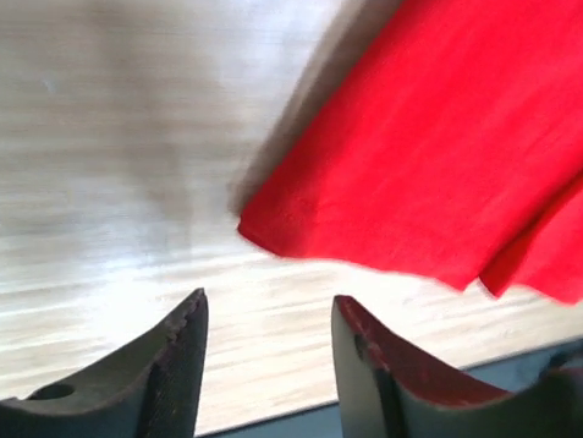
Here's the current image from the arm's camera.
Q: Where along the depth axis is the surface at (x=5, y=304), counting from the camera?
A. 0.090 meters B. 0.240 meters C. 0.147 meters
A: C
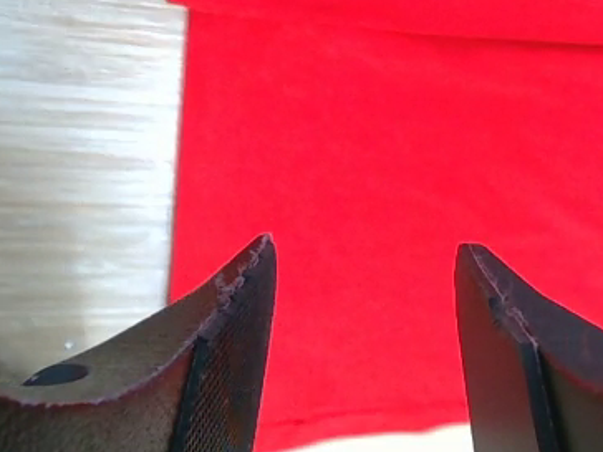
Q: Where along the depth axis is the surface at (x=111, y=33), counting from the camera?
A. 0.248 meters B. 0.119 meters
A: A
